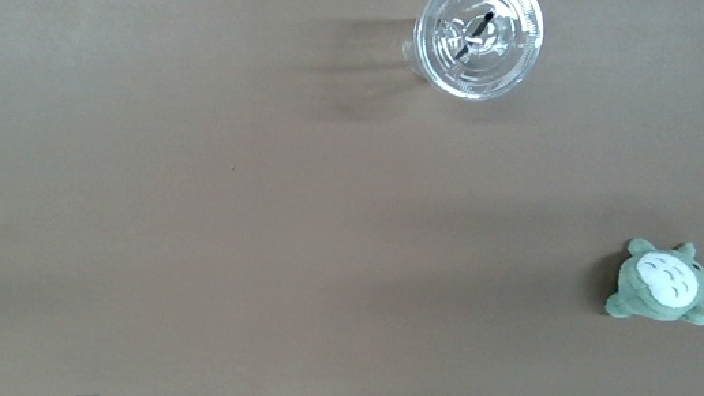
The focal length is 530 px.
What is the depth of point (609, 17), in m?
0.543
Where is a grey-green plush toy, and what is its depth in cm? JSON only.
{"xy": [665, 286], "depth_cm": 54.6}
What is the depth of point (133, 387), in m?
0.638
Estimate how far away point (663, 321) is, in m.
0.632
